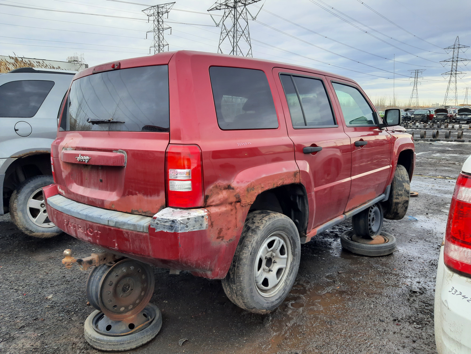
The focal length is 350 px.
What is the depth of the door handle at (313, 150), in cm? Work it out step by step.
Edges: (302, 151), (322, 147)
True size ≈ 14.6 cm
Size in the image = √((322 - 302)² + (151 - 147)²) = 20 px
Depth = focal length × true size / size in the image = 350 × 14.6 / 20 = 255.5 cm
